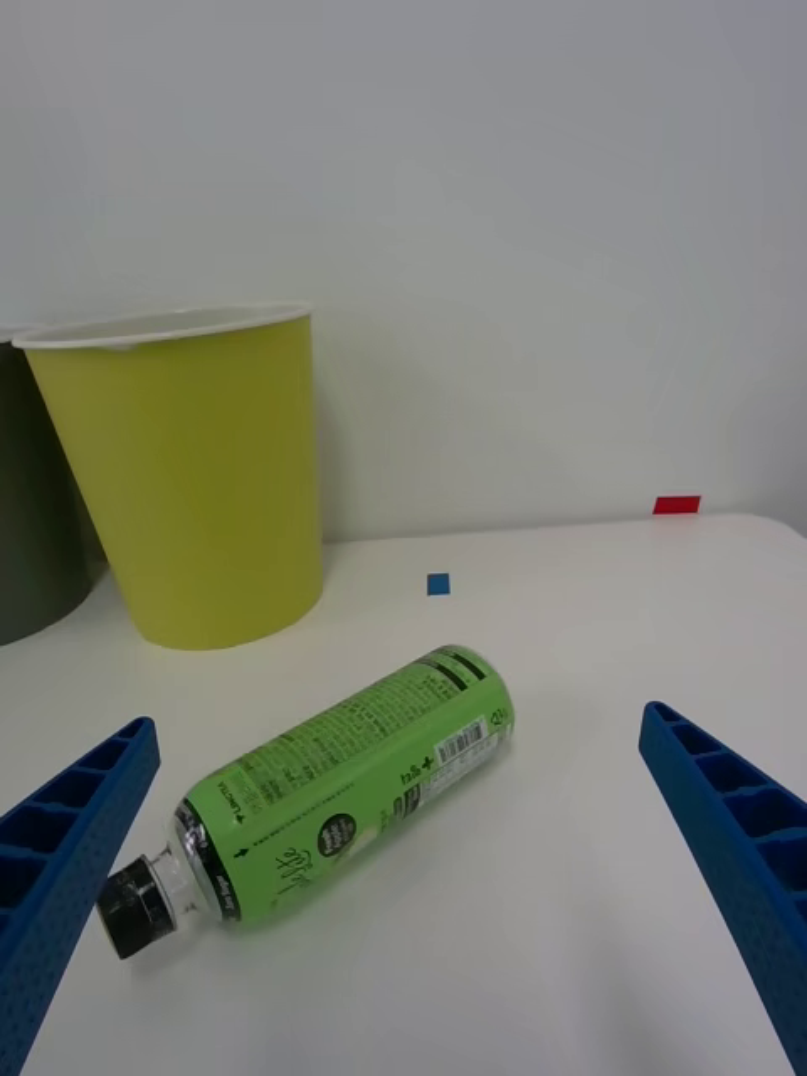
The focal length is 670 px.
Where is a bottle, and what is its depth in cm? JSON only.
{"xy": [338, 792], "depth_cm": 28.8}
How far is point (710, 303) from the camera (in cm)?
56.8
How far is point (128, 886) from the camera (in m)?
0.256
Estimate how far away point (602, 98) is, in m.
0.499
